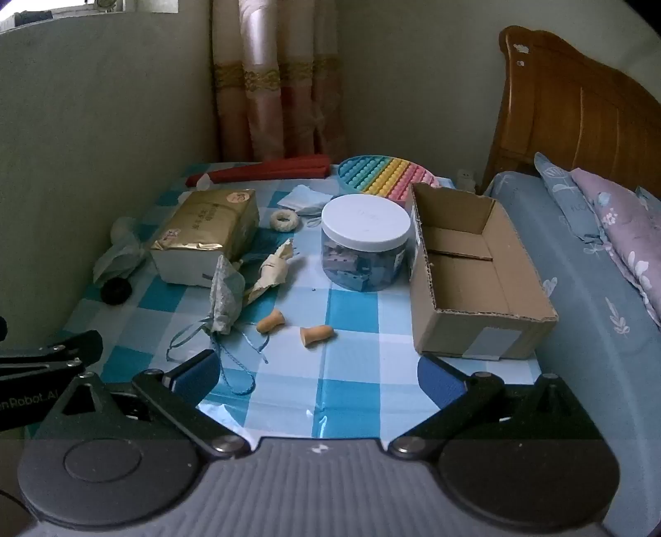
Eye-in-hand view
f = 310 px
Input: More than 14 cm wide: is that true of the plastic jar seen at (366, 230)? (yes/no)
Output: No.
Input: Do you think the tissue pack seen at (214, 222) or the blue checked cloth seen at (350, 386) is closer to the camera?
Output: The blue checked cloth.
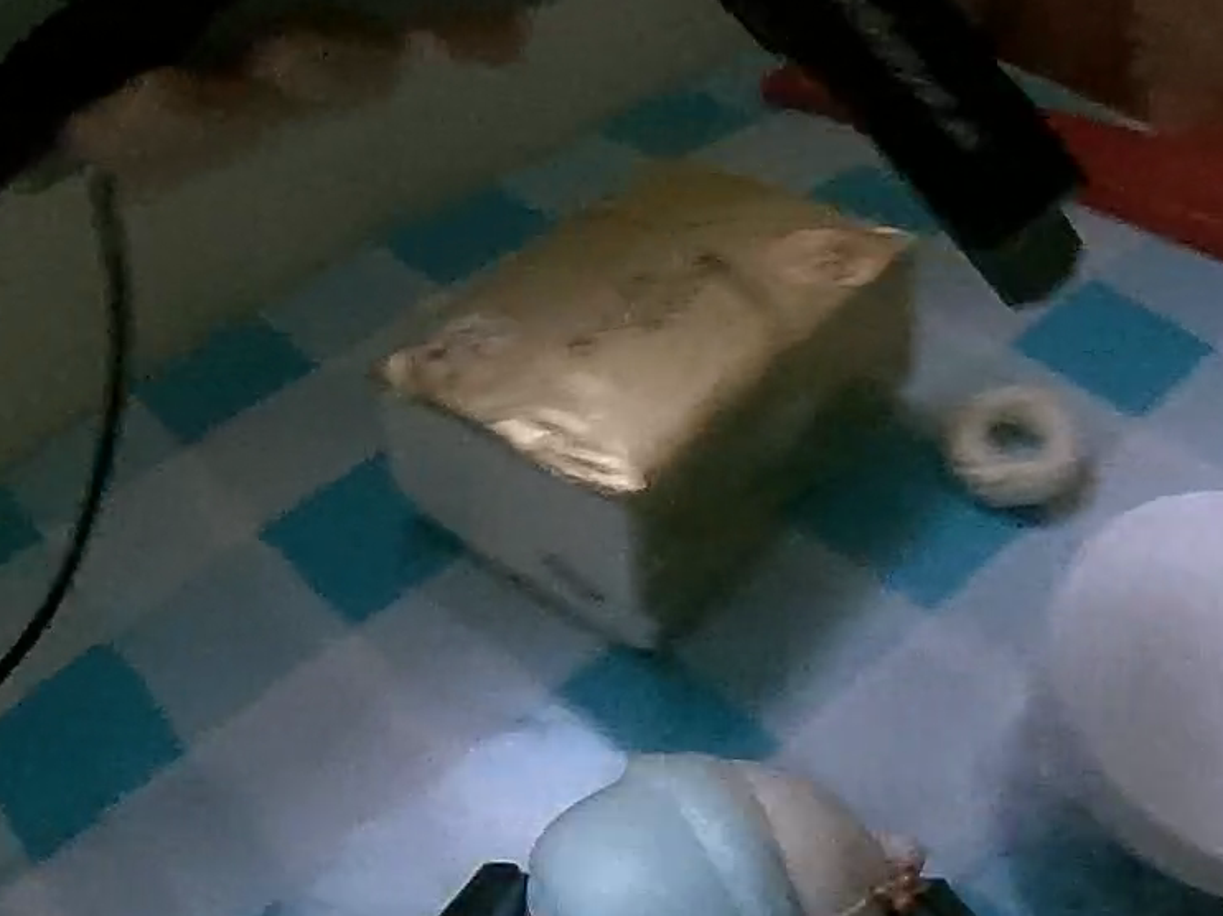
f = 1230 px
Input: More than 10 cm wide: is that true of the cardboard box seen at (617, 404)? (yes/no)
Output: Yes.
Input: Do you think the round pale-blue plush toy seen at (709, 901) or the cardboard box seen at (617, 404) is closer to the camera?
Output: The round pale-blue plush toy.
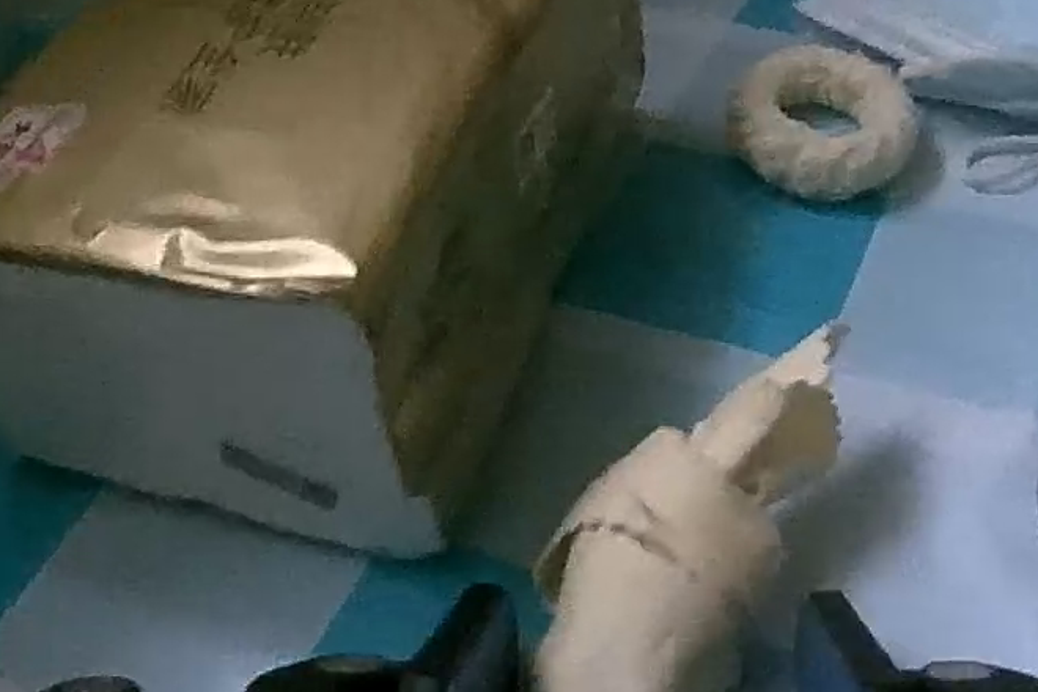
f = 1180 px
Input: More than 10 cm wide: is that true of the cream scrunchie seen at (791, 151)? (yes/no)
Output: No.
